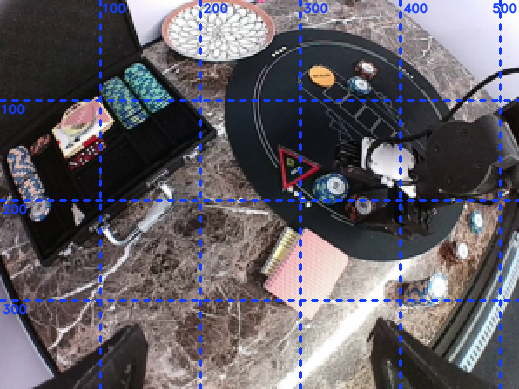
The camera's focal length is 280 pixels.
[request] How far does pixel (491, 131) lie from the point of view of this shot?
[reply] 143 millimeters
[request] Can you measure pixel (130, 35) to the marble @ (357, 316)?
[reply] 540 millimeters
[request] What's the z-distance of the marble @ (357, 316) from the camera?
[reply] 332 millimeters
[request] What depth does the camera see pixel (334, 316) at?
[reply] 330 millimeters
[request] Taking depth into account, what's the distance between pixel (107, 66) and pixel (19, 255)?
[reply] 323 millimeters
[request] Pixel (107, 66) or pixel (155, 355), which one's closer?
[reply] Pixel (155, 355)
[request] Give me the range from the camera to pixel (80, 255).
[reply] 318 millimeters
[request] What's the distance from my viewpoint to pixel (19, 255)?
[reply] 302 millimeters
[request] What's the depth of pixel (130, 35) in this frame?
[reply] 366 millimeters
